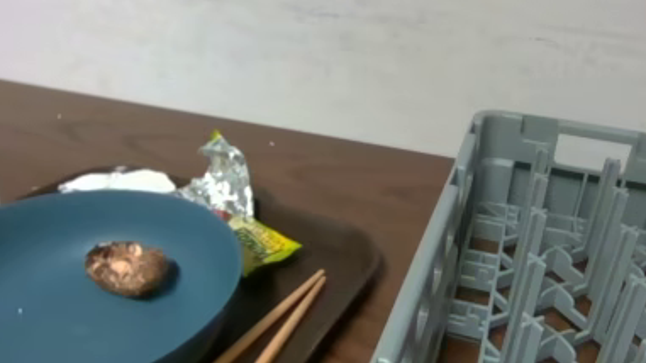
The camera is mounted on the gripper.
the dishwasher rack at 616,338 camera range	10.6 in.
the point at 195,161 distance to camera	23.2 in.
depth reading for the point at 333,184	21.6 in.
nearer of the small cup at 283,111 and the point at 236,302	No small cup visible.
